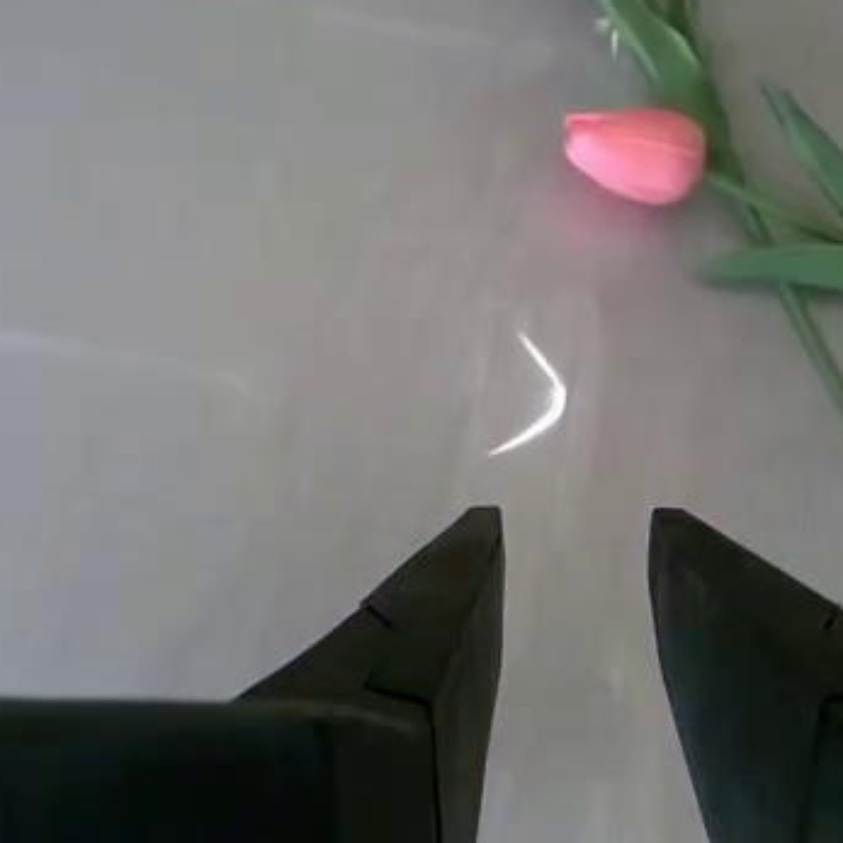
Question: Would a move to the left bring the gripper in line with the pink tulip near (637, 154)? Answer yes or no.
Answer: No

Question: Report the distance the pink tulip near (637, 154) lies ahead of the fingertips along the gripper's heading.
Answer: 7 inches

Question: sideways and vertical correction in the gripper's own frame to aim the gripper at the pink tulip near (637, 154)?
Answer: 1 inch right, then 2 inches up

